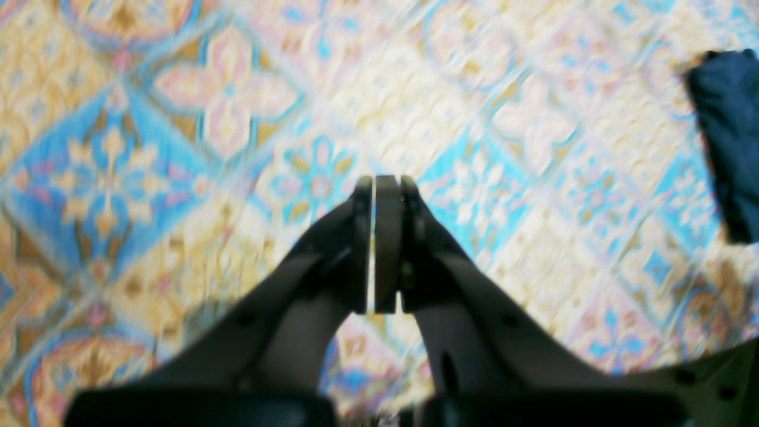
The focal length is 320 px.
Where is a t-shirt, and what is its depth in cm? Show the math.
Position in the image: (730, 143)
Edge pixels: (722, 51), (722, 218)
Size in the image = 218 - 51 = 167 px
Real size ~ 18.6 cm
Distance from the camera = focal length * real size / size in the image = 320 * 18.6 / 167 = 35.6 cm
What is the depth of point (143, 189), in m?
0.191
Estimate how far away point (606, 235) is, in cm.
29.0
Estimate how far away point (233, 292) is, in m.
0.198
